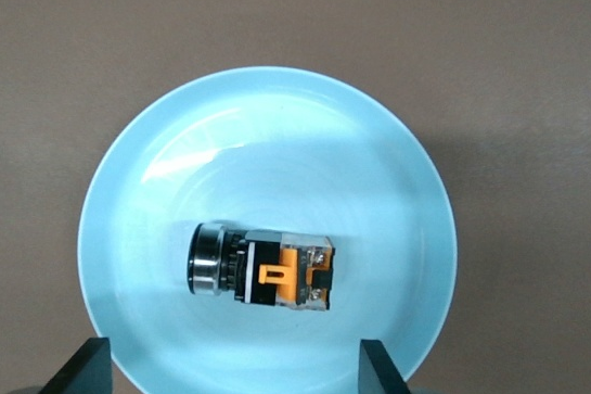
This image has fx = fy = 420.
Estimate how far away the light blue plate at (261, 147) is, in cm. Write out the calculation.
Actual size ≈ 18.5 cm
Edges: (118, 366), (413, 137)
Size in the image = √((413 - 118)² + (366 - 137)²) = 373 px
Distance from the camera = focal length × actual size / size in the image = 420 × 18.5 / 373 = 20.8 cm
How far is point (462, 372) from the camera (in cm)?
22.6
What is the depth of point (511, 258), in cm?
21.9
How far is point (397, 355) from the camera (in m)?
0.212
